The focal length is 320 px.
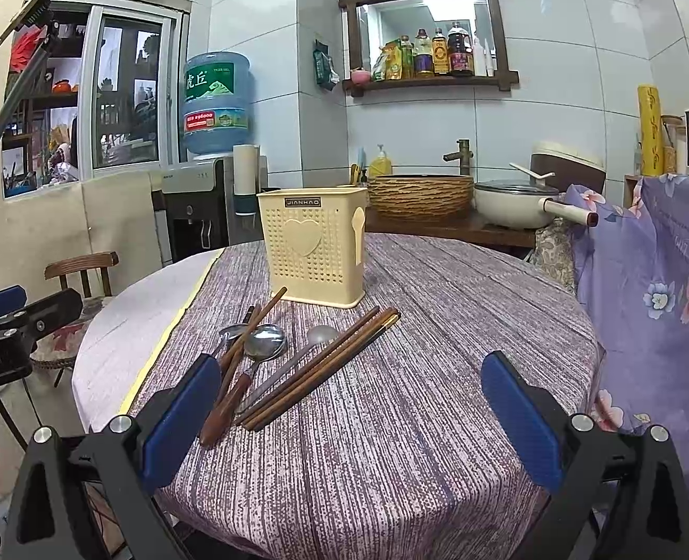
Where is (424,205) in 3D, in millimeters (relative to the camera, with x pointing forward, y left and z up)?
(952, -246, 227)

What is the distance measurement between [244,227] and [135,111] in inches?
27.07

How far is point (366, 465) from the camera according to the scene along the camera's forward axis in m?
0.19

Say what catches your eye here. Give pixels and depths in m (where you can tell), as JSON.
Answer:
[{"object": "purple floral cover", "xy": [679, 300]}, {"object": "purple striped cloth", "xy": [428, 395], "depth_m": 0.255}]

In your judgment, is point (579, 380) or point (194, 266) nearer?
point (579, 380)

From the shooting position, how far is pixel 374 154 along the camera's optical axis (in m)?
1.37

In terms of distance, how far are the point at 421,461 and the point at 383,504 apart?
43 millimetres

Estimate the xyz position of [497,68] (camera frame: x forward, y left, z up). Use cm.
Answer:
(98.3, -61.7, 84.0)

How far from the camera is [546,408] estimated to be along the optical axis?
0.240 ft

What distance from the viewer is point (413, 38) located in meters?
1.08

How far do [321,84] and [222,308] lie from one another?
1.03 m

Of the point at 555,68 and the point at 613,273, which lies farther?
the point at 555,68

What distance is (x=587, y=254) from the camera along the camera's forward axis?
66.9cm

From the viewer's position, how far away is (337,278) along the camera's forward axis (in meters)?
0.42

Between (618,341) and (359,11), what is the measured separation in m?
1.65

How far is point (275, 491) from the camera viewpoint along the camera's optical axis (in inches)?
6.65

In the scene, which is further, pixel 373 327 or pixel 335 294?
pixel 335 294

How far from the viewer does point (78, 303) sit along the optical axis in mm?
138
